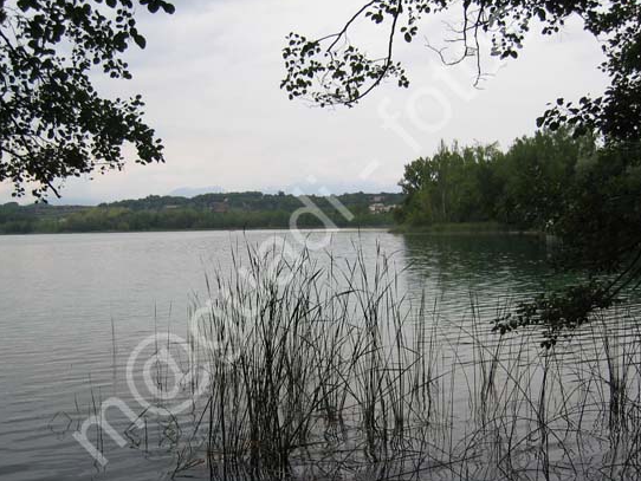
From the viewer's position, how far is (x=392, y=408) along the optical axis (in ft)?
19.1

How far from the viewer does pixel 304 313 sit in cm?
516

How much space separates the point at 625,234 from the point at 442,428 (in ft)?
8.07

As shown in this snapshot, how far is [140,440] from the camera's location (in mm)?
5718

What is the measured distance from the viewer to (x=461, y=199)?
63.6 m

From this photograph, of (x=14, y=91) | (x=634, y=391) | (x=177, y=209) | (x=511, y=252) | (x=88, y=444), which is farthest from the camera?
(x=177, y=209)

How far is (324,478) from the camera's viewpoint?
4679 mm

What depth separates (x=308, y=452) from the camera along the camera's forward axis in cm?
505

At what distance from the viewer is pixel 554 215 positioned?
15.9 feet

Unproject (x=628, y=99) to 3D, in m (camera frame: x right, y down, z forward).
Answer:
(2.20, -1.00, 4.52)

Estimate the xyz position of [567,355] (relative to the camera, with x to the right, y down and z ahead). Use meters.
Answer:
(3.31, 1.54, 8.39)

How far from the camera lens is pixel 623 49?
5001 millimetres

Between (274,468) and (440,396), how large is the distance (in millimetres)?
2558

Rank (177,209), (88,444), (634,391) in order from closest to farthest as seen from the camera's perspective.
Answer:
(88,444), (634,391), (177,209)

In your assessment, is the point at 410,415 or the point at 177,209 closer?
the point at 410,415

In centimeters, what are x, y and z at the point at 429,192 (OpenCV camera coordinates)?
(1168, -517, 6695)

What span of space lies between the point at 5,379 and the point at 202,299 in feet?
23.8

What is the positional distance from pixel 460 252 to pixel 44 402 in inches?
1086

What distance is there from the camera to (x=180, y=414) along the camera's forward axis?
6455 mm

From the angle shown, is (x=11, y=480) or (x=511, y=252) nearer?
(x=11, y=480)

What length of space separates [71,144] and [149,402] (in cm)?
321

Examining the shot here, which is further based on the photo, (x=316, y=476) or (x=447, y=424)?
(x=447, y=424)

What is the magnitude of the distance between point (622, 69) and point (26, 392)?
287 inches
